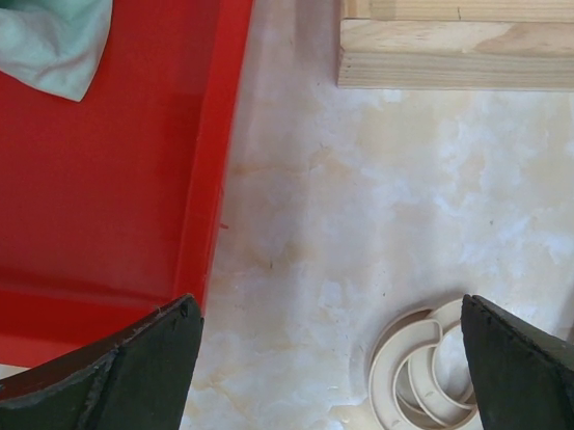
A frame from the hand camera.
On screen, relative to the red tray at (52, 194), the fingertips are lower.
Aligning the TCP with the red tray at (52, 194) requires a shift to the left.
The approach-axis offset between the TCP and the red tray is 115 millimeters.
